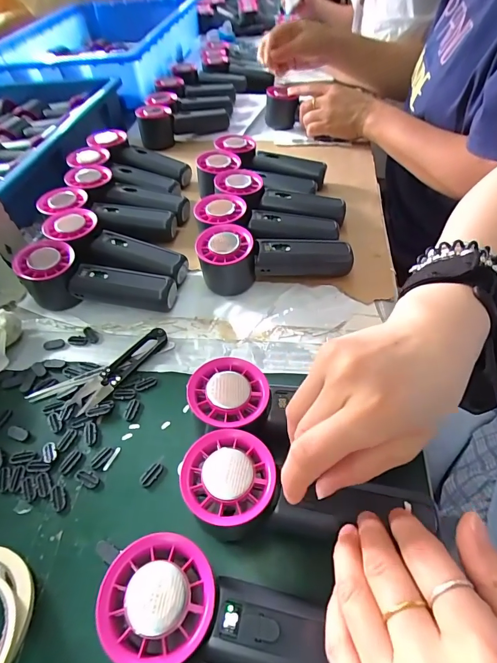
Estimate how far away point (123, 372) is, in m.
0.34
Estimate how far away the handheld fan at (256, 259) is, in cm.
38.8
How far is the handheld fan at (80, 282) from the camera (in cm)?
37.9
